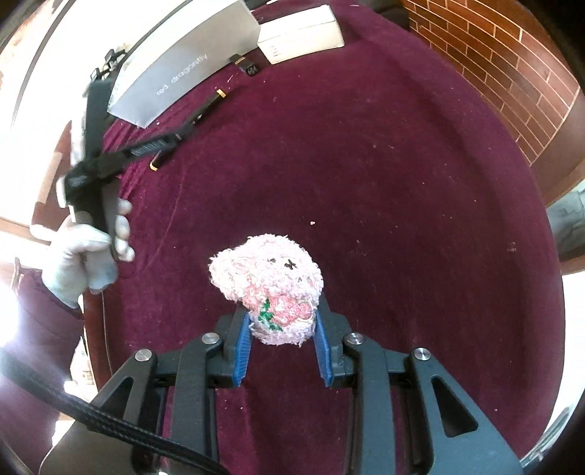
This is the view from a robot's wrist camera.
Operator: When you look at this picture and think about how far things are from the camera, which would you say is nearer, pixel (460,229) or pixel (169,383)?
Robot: pixel (169,383)
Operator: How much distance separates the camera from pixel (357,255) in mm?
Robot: 141
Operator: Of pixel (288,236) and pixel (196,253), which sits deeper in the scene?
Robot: pixel (196,253)
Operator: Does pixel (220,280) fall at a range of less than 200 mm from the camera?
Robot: yes
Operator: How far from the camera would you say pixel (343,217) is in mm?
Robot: 149
